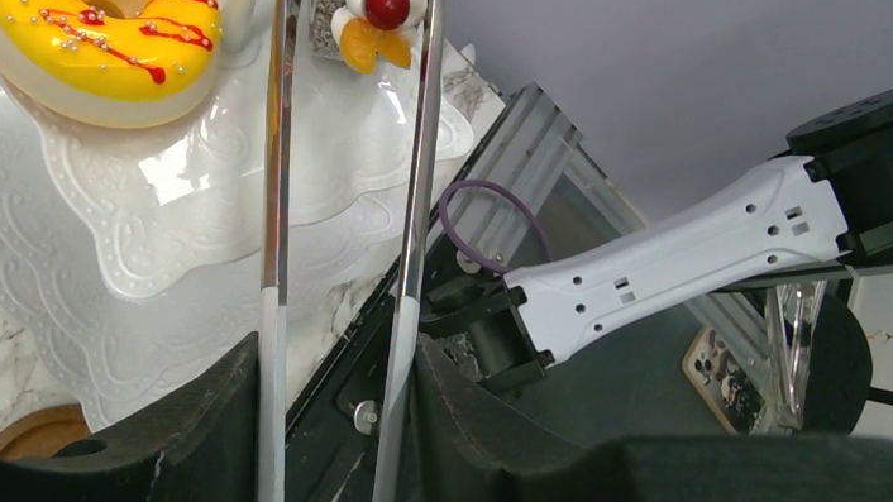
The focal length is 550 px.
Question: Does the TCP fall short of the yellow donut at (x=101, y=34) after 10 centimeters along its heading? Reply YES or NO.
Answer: NO.

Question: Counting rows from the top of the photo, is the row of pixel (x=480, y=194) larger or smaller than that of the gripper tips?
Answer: Smaller.

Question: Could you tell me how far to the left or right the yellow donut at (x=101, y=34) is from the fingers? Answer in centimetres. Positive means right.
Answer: -6.1

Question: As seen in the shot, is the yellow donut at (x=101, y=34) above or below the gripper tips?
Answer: Above.

